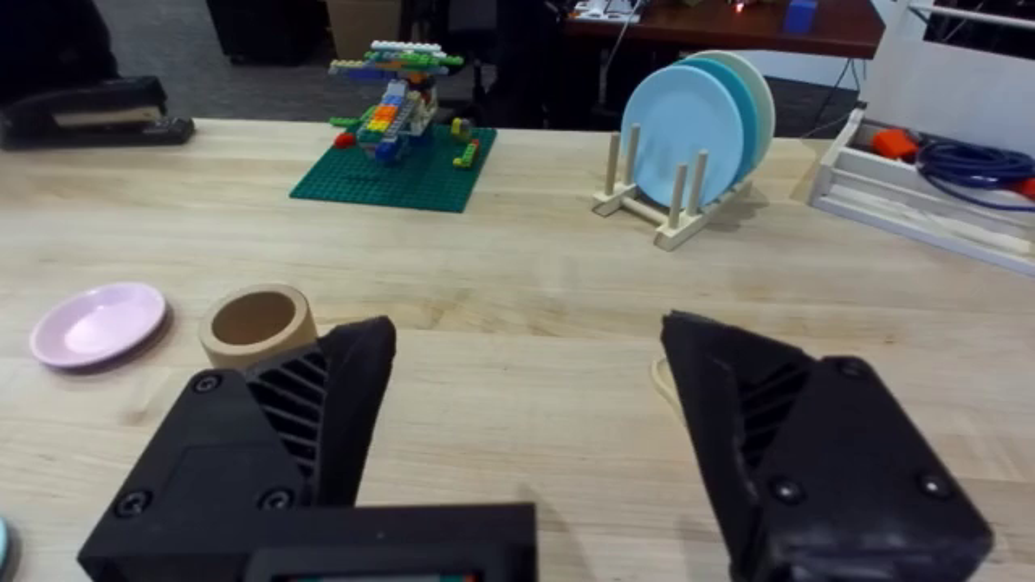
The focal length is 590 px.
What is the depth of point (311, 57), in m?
2.603
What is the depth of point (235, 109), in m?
2.185
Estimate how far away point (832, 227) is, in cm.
50.6
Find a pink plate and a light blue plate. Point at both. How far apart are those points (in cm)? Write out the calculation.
Pink plate: pixel (105, 320), depth ≈ 40.4 cm
Light blue plate: pixel (681, 105), depth ≈ 47.7 cm
Offset in the image plane ≈ 44.6 cm
Depth offset = 47.7 − 40.4 = 7.3 cm
Total distance = √(offset in the image plane² + depth offset²) = √(44.6² + 7.3²) = 45.2 cm
